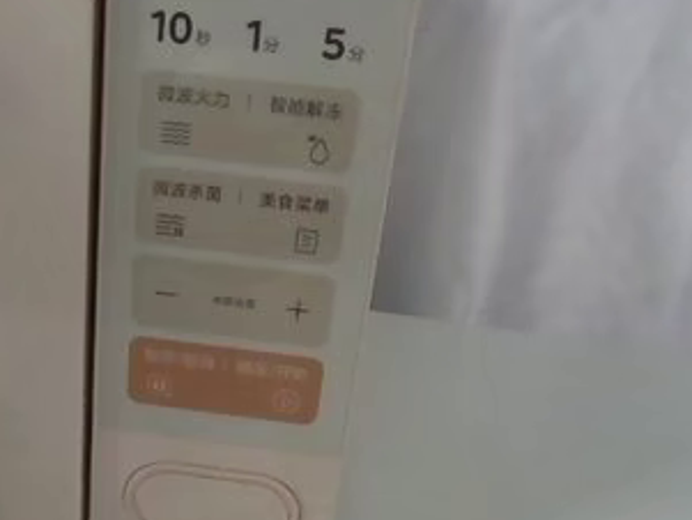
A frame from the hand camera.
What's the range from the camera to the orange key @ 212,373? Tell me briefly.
The orange key @ 212,373 sits about 27.0 centimeters away.

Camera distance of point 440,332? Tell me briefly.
Roughly 53.6 centimeters from the viewpoint.

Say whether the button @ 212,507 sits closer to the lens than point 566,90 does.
yes

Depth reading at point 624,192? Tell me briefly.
61.5 centimeters.

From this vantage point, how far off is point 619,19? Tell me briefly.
It's roughly 58.1 centimeters from the lens.

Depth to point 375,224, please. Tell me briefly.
The depth is 25.5 centimeters.

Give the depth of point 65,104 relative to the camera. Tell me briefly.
Close to 24.1 centimeters.

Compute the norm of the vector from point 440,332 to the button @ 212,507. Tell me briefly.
Approximately 26.8 centimeters.

